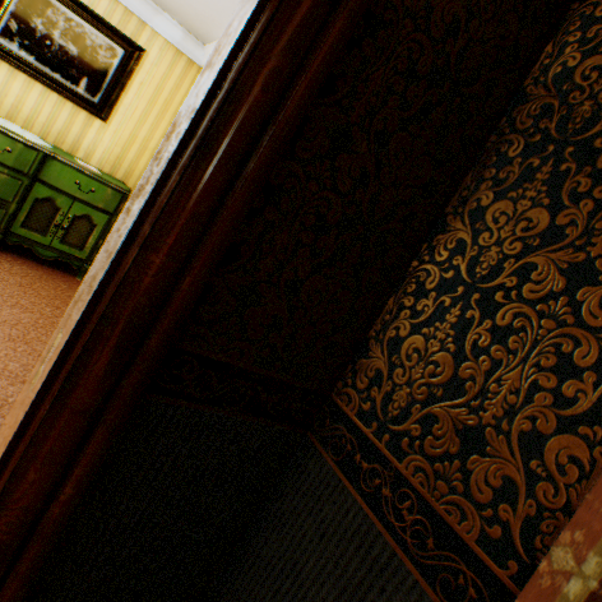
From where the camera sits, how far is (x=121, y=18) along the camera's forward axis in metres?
4.69

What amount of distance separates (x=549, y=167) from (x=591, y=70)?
0.35 meters

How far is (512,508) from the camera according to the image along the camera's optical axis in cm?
101

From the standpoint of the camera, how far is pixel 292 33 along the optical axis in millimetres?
965

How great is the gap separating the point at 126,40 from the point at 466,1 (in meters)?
4.88

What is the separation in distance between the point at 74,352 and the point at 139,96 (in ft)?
16.5

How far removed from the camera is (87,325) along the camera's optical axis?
1.10 meters

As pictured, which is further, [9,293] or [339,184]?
[9,293]

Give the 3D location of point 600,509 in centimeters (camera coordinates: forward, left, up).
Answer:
(80, -60, -41)

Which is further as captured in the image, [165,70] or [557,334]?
[165,70]

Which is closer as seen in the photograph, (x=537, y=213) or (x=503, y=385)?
(x=503, y=385)

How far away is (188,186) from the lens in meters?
1.01

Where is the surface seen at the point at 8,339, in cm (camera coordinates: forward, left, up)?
(312, 213, -27)

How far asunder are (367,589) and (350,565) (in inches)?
3.4

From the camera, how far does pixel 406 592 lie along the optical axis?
3.71 ft

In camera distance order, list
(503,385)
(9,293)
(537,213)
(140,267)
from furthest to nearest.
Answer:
(9,293) → (537,213) → (503,385) → (140,267)

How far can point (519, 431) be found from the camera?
1.05 meters

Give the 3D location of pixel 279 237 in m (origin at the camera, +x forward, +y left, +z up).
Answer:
(1.21, 0.06, 0.19)

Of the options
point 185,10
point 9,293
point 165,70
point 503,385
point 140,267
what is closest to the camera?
point 140,267

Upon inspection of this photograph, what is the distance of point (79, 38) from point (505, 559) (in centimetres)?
589

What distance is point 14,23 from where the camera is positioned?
4.31 meters

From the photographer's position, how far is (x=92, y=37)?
464 centimetres

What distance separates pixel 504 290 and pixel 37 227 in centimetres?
484
